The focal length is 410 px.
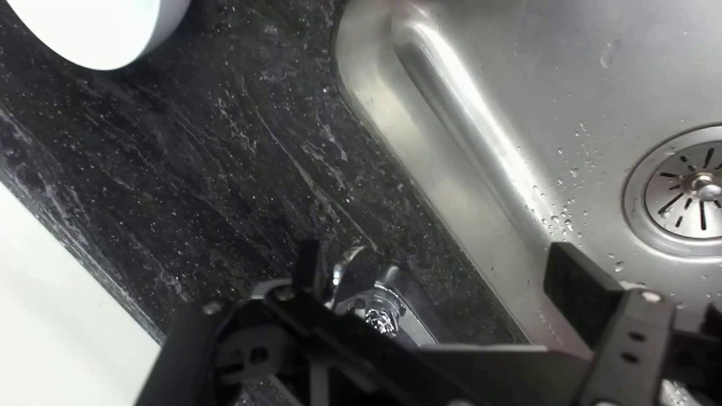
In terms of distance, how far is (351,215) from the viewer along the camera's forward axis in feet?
0.882

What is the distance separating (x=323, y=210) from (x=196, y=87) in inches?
4.50

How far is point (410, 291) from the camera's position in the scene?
272 mm

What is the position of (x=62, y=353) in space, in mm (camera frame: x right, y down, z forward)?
(-160, 80, 222)

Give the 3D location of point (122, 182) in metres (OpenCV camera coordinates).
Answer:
(-0.143, -0.013, 0.249)

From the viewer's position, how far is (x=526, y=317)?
0.284 metres

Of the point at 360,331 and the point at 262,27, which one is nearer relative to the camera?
the point at 360,331

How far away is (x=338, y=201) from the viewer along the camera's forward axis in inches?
10.54

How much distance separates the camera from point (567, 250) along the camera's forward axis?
14.7cm

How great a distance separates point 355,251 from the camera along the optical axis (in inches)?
11.12

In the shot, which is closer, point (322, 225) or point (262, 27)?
point (262, 27)

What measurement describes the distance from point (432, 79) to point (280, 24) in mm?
134

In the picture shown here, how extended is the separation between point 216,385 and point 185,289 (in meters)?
0.182

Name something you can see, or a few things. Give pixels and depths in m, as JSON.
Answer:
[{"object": "chrome tap fitting", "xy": [382, 316], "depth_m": 0.254}]

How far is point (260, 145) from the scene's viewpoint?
0.270m

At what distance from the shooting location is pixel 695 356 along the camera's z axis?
11.3cm

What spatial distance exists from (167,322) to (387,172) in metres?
0.152

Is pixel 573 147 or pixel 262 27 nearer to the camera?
pixel 262 27
